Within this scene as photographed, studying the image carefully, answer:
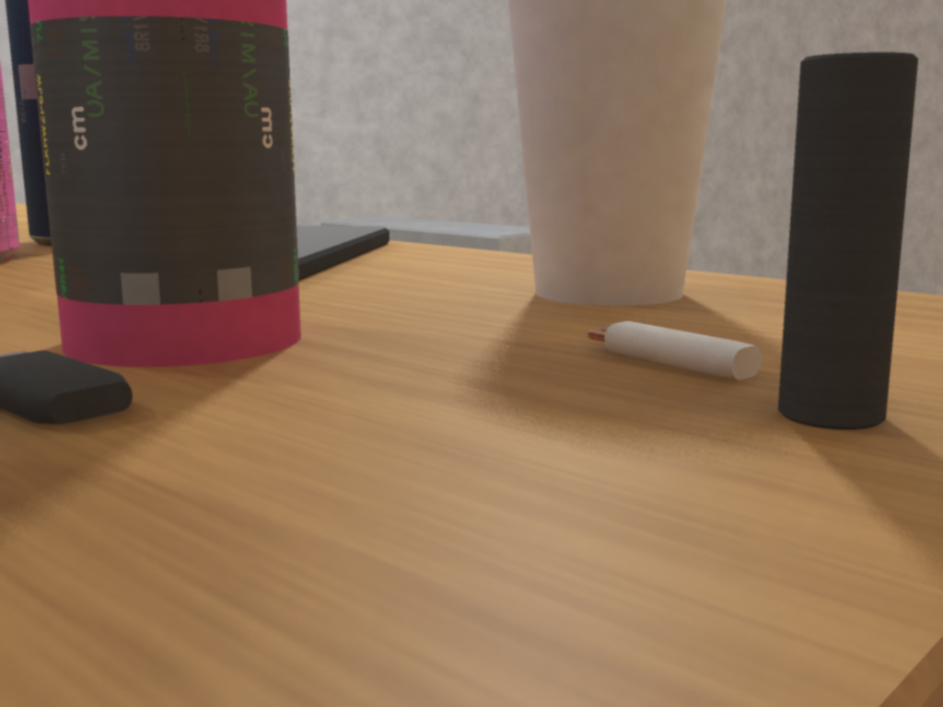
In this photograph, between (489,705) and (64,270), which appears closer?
(489,705)

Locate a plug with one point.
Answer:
(681, 349)

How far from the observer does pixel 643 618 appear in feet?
0.367

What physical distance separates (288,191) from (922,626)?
0.608 feet

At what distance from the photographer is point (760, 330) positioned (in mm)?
273

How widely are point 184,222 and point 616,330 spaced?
0.106 m

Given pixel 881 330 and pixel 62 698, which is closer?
pixel 62 698

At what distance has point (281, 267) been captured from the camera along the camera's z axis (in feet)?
0.816

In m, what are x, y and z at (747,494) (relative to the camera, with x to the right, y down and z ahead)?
(0.042, 0.021, 0.150)

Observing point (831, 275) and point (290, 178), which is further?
point (290, 178)

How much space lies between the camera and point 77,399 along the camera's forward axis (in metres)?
0.187

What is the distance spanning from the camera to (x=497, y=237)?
5.007 feet

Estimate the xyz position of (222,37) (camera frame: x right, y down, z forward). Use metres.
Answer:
(-0.057, -0.072, 0.225)

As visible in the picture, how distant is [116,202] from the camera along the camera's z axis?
226 millimetres

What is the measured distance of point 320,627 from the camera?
110 mm

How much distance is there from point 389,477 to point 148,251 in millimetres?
103

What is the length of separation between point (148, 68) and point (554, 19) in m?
0.127

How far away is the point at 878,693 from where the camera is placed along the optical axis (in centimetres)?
9.7
